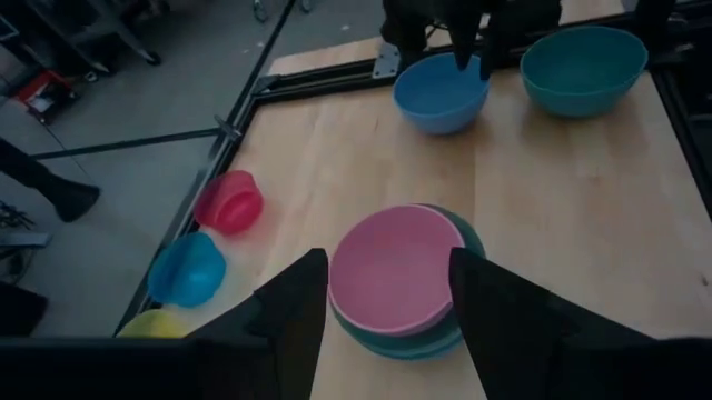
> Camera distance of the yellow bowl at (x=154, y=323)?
The depth is 0.513 meters.
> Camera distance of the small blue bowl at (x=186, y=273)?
The depth is 0.583 meters.
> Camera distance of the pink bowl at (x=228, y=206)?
The depth is 0.641 meters.
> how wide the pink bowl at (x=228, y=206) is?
I'd say 0.114 meters.
